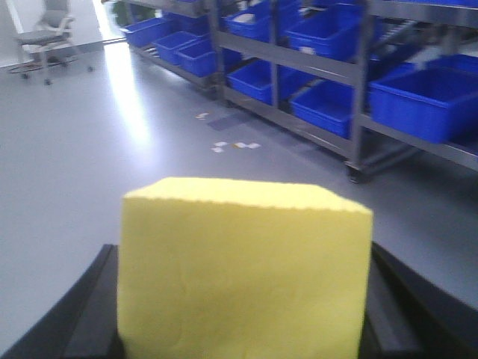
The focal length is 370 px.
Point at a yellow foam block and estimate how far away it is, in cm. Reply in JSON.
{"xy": [240, 269], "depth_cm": 8.2}
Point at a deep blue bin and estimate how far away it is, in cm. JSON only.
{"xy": [430, 105], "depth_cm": 136.1}
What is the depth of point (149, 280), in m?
0.08
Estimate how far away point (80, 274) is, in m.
1.52
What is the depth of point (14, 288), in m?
1.47
